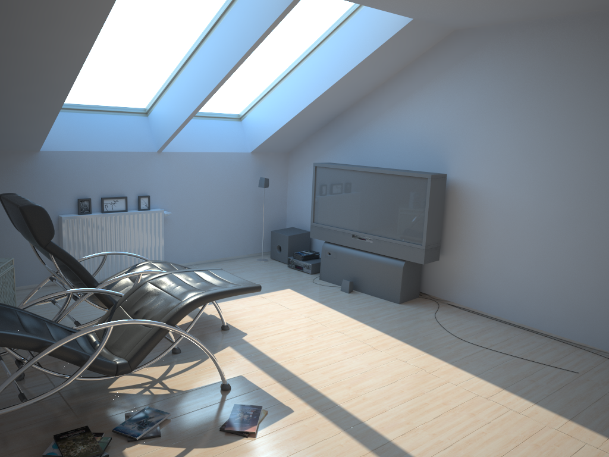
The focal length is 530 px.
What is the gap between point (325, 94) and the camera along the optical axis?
20.3 feet

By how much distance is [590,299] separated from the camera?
4717 mm

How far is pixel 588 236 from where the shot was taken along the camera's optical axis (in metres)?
4.68

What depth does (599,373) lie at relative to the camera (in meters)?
4.28

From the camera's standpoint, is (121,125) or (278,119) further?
(278,119)

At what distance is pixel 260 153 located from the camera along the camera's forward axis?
748 cm

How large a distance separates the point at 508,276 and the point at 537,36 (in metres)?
2.30

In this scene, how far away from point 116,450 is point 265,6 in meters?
3.64

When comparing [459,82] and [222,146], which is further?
[222,146]

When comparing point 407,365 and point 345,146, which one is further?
point 345,146

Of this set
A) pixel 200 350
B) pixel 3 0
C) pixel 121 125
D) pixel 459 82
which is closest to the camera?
pixel 3 0

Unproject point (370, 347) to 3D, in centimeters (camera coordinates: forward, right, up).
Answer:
(459, 58, -104)

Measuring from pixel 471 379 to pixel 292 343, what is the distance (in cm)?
151

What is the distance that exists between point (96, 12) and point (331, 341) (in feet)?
10.6

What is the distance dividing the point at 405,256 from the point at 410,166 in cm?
109

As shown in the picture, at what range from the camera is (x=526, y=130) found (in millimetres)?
5033

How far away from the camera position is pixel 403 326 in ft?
16.8

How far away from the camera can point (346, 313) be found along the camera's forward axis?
543cm

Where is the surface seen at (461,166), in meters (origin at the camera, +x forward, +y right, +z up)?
(5.61, 1.67, 0.65)

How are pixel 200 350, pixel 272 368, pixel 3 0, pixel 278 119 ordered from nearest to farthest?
pixel 3 0 < pixel 272 368 < pixel 200 350 < pixel 278 119

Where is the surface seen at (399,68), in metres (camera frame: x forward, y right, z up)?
(6.07, 1.10, 1.84)

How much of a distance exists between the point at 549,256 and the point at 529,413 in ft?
6.08

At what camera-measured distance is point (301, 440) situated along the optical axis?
318cm
